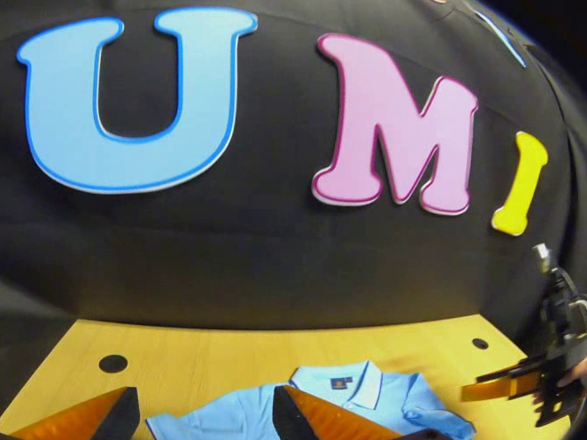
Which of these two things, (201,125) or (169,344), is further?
(169,344)

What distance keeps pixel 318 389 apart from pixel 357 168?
15.19 inches

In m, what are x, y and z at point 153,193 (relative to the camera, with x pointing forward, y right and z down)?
(0.339, -0.180, -0.045)

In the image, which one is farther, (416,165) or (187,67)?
(416,165)

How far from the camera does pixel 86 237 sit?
13.23 inches

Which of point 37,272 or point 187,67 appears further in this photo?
point 37,272

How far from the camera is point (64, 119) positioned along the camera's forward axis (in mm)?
250

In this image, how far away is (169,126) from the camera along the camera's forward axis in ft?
0.992

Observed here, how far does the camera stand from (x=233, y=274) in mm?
439

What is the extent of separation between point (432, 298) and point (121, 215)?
0.665 metres

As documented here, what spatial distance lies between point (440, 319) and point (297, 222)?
1.813 ft

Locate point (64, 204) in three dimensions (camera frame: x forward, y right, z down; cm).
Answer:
(30.2, -31.3, -3.9)

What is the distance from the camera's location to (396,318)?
23.52 inches

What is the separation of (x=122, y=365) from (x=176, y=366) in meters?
0.098

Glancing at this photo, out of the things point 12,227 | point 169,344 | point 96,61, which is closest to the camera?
point 96,61

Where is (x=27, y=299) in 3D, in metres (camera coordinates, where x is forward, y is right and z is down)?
(0.339, -0.494, 0.155)

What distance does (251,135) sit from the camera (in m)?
0.344

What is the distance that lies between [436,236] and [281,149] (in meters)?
0.350

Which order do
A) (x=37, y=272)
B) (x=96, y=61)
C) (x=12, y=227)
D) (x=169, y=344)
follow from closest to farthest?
(x=96, y=61)
(x=12, y=227)
(x=37, y=272)
(x=169, y=344)

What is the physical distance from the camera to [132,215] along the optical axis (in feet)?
1.132

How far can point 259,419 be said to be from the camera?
1.005 ft

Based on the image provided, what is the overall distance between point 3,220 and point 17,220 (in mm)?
31

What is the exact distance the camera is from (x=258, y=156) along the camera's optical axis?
36.0 centimetres
